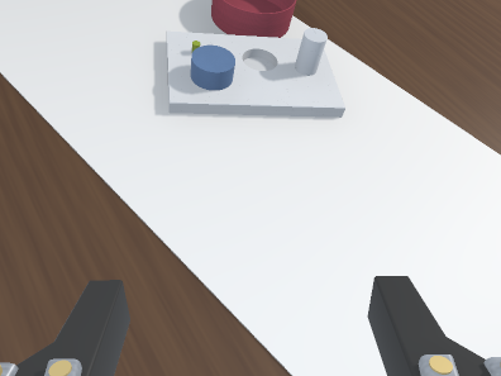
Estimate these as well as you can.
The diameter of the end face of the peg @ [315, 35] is 2.0 cm.
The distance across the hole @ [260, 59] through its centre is 3.1 cm.
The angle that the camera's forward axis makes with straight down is 40 degrees.
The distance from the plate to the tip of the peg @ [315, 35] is 3.2 cm.
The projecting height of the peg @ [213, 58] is 1.7 cm.
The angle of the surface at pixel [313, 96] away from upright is 90 degrees.
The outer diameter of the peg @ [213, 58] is 3.5 cm.
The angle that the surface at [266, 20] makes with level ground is 90 degrees.
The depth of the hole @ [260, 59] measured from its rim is 0.9 cm.
